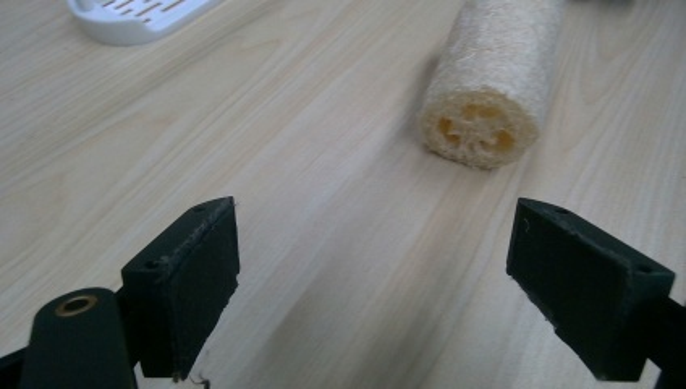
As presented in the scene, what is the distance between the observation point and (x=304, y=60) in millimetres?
202

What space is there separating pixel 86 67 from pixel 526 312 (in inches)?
9.96

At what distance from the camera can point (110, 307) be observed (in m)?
0.059

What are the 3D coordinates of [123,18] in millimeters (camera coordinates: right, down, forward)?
(-124, -100, 197)

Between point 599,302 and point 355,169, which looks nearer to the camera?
point 599,302

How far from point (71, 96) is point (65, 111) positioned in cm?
1.1

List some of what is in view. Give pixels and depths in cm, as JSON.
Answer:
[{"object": "loofah", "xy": [486, 89], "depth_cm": 12.4}]

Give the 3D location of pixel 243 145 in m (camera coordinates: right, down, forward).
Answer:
(-0.048, -0.024, 0.169)

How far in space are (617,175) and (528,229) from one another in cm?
11.4

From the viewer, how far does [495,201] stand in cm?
15.5

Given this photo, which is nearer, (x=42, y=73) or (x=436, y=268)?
(x=436, y=268)

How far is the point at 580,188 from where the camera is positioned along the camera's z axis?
158 mm

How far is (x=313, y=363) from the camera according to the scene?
121 millimetres

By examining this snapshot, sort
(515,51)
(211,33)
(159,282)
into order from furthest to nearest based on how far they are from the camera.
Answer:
(211,33)
(515,51)
(159,282)

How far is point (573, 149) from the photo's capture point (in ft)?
0.556

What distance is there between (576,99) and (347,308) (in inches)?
6.53

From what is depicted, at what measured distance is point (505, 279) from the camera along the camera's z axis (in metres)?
0.136

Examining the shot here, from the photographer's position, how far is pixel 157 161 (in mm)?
164
